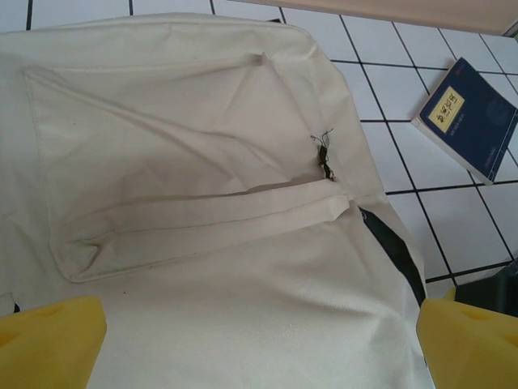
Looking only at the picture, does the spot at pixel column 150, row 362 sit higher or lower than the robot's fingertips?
lower
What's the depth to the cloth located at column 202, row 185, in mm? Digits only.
268
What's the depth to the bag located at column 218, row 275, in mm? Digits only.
243
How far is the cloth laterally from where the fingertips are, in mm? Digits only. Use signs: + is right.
-48
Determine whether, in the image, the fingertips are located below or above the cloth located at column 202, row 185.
below
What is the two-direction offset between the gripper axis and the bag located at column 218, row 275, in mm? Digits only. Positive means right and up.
(-31, -90)
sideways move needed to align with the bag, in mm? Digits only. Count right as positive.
-31
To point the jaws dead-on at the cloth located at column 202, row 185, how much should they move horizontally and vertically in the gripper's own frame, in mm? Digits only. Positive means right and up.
(-48, -39)
